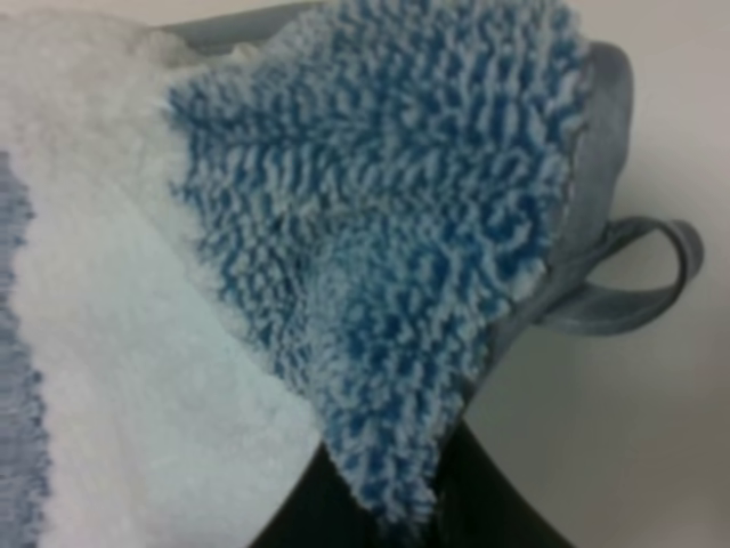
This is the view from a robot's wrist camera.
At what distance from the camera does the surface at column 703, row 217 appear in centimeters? 25.5 cm
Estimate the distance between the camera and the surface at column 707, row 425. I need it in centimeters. 26.7 cm
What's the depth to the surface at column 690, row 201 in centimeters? 25.3 cm
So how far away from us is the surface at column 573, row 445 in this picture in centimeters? 26.1 cm
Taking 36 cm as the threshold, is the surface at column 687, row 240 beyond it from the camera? No
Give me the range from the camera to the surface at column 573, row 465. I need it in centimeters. 26.2 cm
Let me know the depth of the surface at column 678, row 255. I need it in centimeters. 25.2 cm
